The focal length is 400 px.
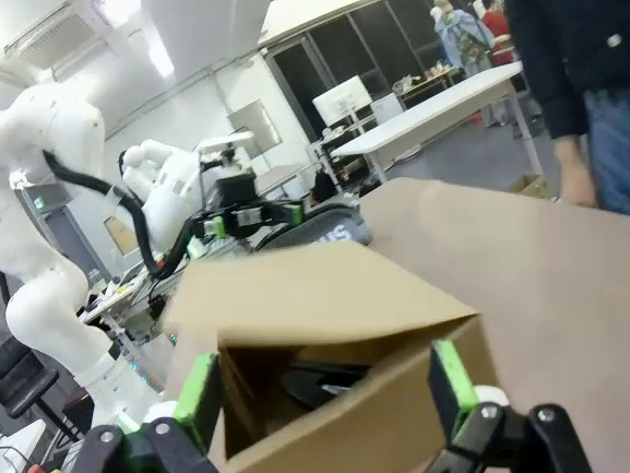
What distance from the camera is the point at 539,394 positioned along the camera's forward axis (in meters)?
0.232

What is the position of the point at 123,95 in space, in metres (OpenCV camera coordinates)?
(-2.371, -1.766, 4.301)

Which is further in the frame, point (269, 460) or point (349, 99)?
point (349, 99)

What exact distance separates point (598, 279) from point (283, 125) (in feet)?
19.444

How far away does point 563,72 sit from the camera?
17.54 inches

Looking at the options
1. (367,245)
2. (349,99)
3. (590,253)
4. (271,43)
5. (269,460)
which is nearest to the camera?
(269,460)

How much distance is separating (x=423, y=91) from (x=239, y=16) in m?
2.863

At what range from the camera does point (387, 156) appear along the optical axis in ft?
5.517

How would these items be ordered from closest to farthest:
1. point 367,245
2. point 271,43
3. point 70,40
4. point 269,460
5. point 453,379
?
point 453,379
point 269,460
point 367,245
point 70,40
point 271,43

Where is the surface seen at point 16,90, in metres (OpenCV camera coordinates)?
(-2.374, -1.186, 2.349)

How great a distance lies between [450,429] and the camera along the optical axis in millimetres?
106

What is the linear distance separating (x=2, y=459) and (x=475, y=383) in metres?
0.988

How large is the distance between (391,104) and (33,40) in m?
3.808

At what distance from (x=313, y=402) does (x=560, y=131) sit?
0.494 metres

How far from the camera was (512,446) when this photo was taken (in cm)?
8.7

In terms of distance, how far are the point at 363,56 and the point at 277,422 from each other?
21.020 feet

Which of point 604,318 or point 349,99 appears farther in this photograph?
point 349,99

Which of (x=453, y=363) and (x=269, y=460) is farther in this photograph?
(x=269, y=460)

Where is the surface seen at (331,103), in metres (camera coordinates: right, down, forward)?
(0.201, -1.608, 4.578)

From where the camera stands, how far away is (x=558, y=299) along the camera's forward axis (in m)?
0.302

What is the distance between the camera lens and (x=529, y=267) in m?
0.367

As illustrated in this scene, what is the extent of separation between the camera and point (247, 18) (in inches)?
163.99

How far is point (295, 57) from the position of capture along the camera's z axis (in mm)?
5735
